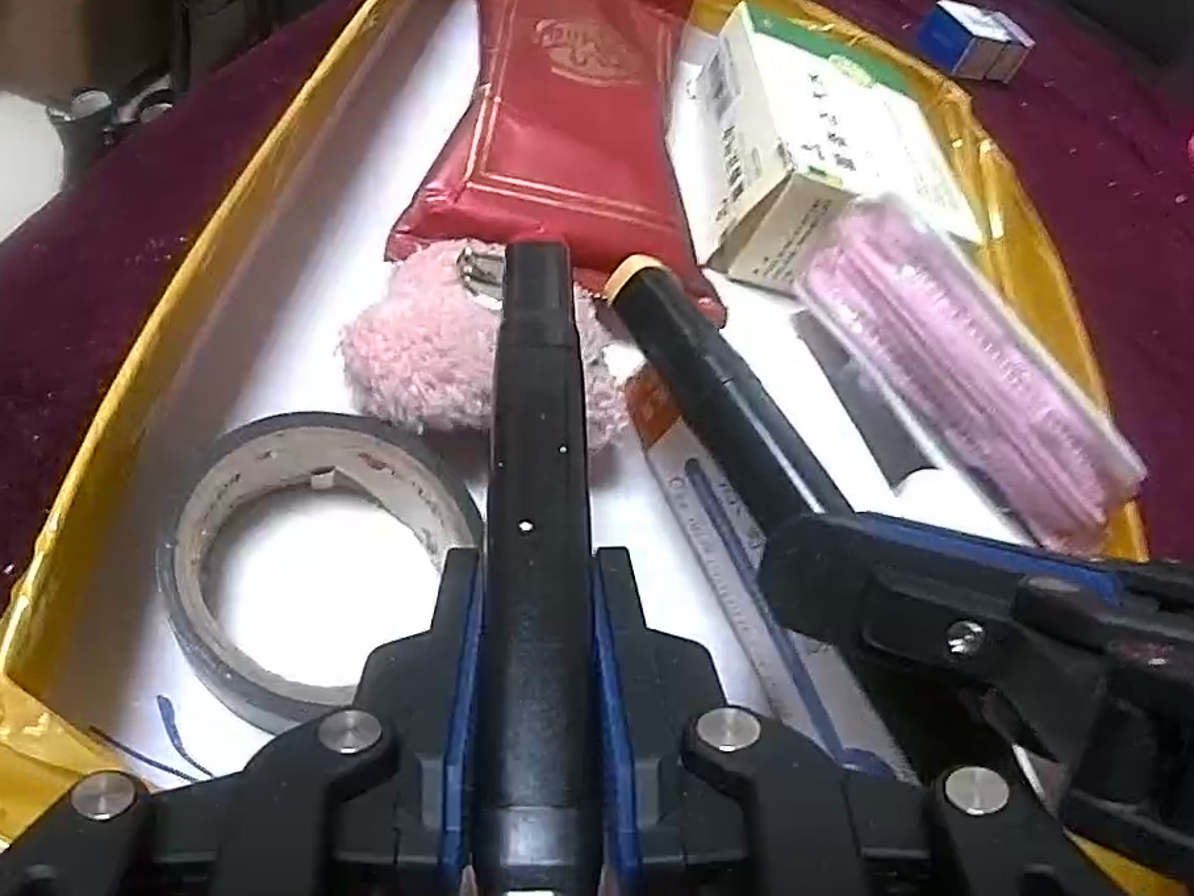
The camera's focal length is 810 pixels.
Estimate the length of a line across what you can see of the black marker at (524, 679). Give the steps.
Real span: about 1.4 cm
Edges: (477, 679), (595, 679)
Span in the image = 595 - 477 = 118 px
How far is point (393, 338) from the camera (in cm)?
15.4
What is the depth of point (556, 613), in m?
0.099
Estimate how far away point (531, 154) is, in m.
0.203
